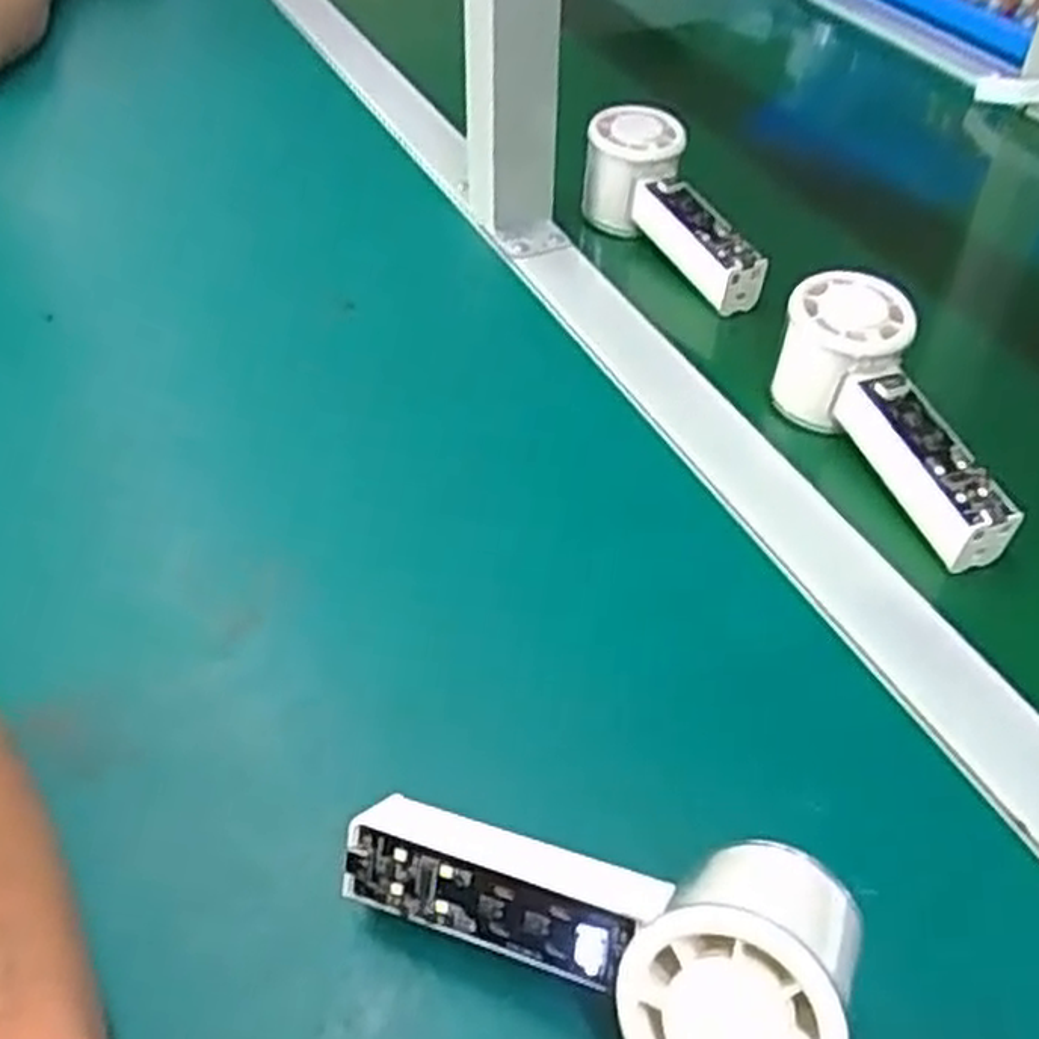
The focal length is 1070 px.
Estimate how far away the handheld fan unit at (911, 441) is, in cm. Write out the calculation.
Edges: (787, 301), (1022, 522)
Physical size ≈ 14.6 cm
Apparent size = sqrt((1022 - 787)^2 + (522 - 301)^2) = 323 px
Distance = focal length * physical size / apparent size = 1070 * 14.6 / 323 = 48.4 cm
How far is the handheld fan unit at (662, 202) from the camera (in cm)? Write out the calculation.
Edges: (597, 112), (725, 317)
Physical size ≈ 13.9 cm
Apparent size = sqrt((725 - 597)^2 + (317 - 112)^2) = 242 px
Distance = focal length * physical size / apparent size = 1070 * 13.9 / 242 = 61.5 cm
